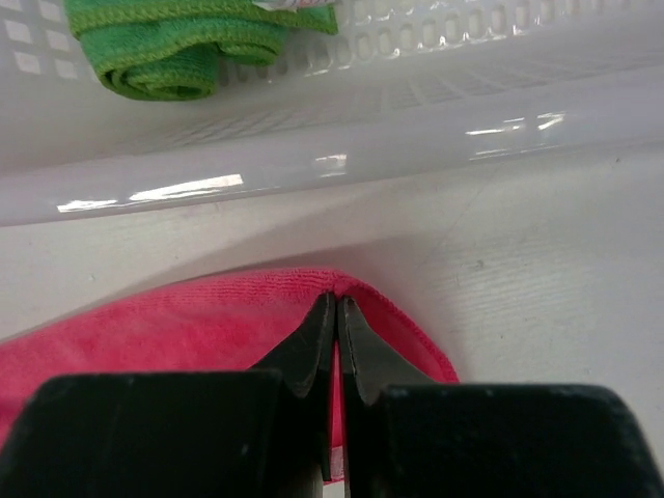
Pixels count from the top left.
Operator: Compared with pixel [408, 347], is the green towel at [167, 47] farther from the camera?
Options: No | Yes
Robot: No
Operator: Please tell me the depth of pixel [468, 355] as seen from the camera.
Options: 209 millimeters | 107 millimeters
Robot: 209 millimeters
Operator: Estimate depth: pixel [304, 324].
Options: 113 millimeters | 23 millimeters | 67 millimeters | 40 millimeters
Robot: 113 millimeters
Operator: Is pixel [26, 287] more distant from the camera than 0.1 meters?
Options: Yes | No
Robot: Yes
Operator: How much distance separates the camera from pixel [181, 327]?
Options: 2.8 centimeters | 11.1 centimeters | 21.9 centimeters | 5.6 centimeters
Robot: 21.9 centimeters
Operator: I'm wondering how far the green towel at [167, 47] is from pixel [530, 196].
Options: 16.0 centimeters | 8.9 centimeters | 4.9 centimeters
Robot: 16.0 centimeters
